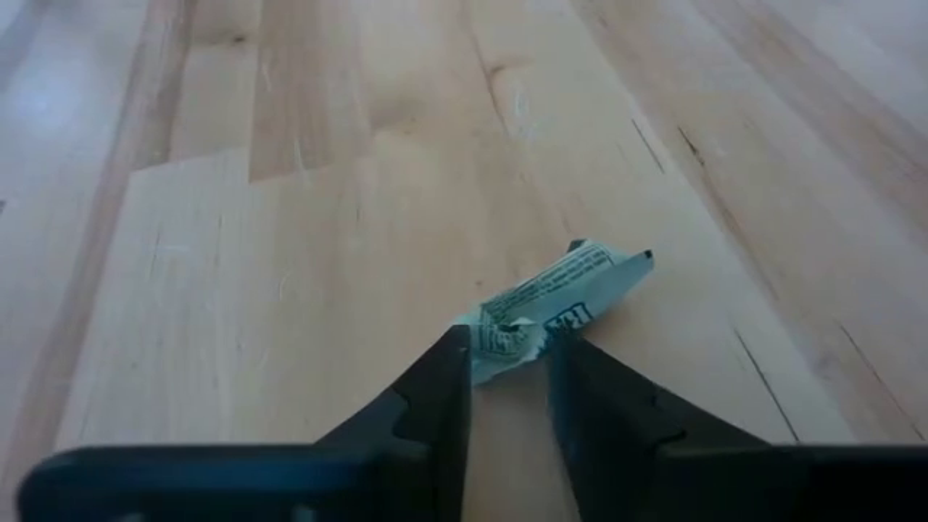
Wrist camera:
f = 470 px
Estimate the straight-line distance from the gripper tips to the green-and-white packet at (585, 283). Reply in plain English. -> Right now, the green-and-white packet is 0.9 inches from the gripper tips.
